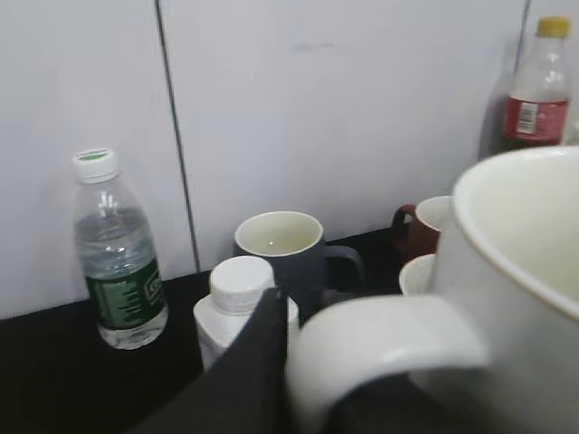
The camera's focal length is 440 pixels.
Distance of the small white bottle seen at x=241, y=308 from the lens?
252 mm

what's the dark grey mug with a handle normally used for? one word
Drinking

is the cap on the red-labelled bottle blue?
No, it's yellow.

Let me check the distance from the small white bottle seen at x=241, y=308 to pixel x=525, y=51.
443 mm

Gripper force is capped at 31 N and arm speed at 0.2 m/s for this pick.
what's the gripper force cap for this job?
The gripper force is capped at 31 N.

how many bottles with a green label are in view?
There is one bottle with a green label.

